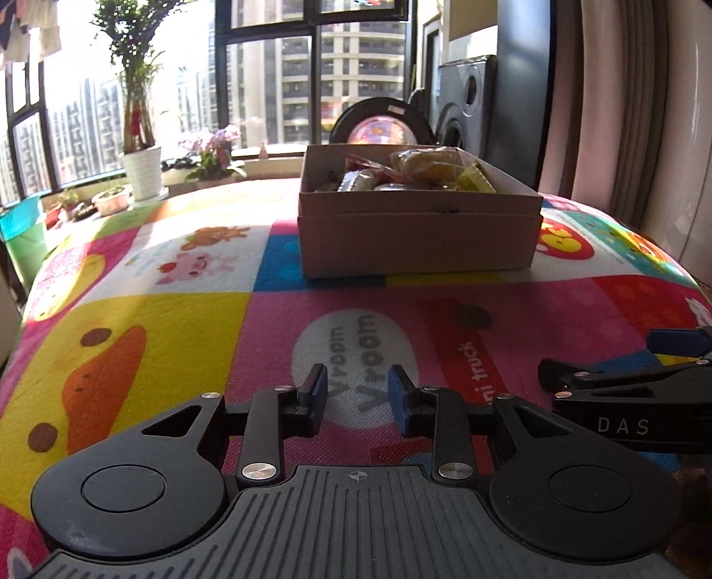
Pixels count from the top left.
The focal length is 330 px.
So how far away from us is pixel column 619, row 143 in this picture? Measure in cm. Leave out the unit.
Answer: 50.3
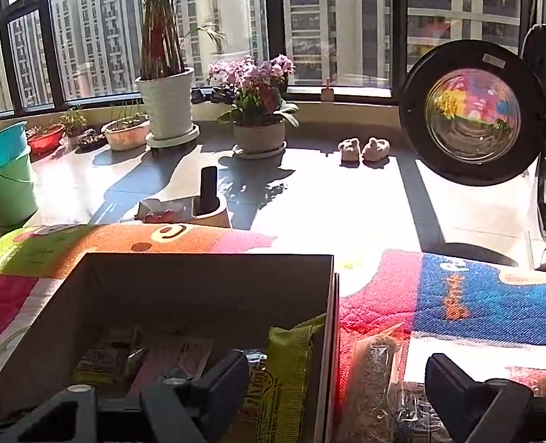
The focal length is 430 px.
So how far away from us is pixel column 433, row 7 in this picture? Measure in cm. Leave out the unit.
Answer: 192.9
